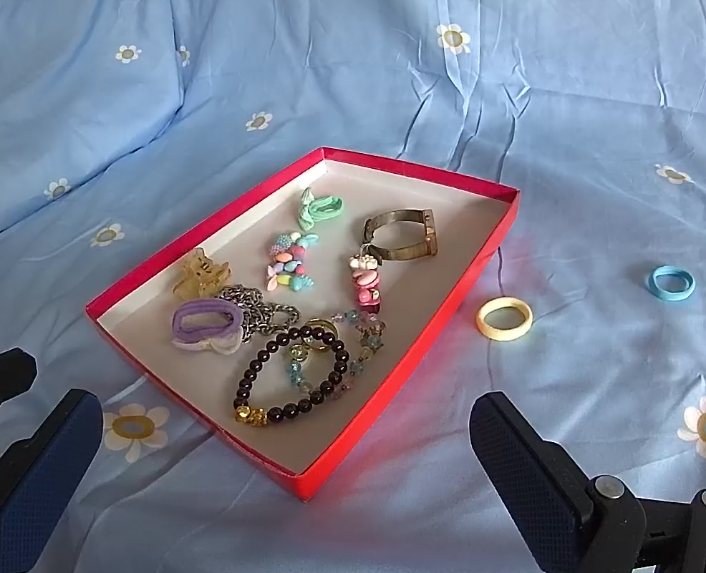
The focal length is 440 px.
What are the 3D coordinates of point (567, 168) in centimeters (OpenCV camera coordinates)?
(22.0, -11.4, 39.7)

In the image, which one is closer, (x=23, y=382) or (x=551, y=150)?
(x=23, y=382)

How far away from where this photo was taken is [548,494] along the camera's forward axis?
7.3cm

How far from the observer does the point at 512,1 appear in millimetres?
472

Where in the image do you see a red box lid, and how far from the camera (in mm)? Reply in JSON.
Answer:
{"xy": [417, 347], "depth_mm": 231}

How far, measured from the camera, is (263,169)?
1.702ft

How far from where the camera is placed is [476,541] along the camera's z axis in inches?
6.12

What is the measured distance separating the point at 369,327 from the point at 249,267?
4.82 inches

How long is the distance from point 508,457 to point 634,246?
293mm

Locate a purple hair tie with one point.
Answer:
(202,322)

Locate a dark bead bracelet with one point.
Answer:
[291, 380]

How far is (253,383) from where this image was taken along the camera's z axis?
248 mm

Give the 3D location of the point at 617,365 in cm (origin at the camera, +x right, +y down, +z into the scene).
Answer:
(15.7, 4.7, 22.4)

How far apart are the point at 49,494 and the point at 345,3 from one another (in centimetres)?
67.6

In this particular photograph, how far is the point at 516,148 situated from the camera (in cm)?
44.9

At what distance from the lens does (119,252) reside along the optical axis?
42.5 cm

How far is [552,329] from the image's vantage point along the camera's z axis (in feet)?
0.838

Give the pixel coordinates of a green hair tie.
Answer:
(318, 207)

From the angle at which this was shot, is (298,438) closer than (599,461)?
No

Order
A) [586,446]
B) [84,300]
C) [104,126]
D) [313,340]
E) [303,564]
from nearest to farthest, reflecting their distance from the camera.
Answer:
[303,564] → [586,446] → [313,340] → [84,300] → [104,126]

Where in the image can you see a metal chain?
(256, 314)

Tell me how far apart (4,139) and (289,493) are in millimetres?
713

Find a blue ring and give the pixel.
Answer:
(671, 282)
